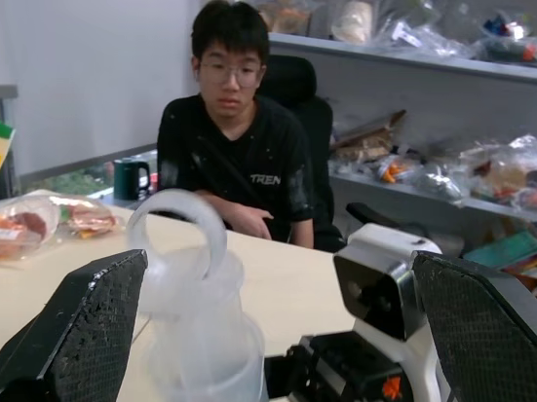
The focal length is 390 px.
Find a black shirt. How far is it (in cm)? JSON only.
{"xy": [260, 170], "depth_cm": 99.2}
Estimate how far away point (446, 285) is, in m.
0.09
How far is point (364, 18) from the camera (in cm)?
130.6
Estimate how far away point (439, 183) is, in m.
1.41
